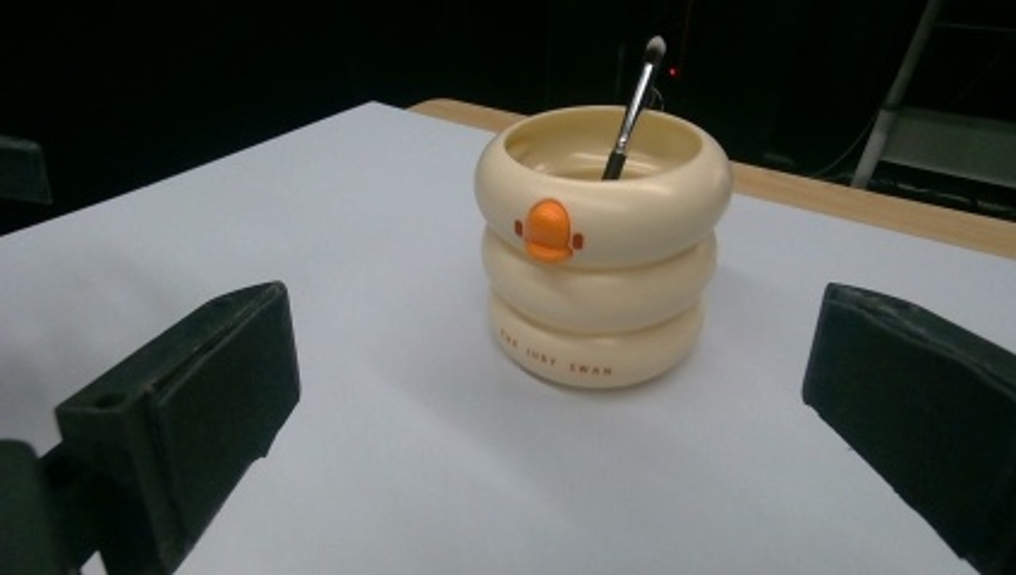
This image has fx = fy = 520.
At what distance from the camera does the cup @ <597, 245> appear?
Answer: 0.178 metres.
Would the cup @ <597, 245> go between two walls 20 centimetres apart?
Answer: Yes.
